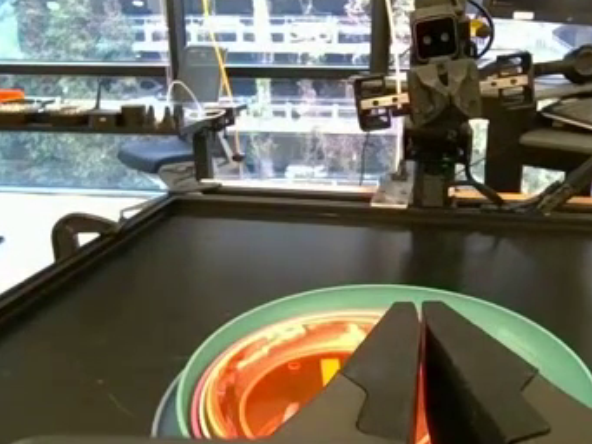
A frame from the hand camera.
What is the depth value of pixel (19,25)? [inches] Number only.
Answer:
142.0
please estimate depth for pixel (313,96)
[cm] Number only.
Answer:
321.7
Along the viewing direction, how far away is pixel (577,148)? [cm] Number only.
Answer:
96.4
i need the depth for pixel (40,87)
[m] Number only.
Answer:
3.657
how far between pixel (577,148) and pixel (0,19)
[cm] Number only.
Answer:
366.8
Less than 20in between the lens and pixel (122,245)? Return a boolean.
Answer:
false
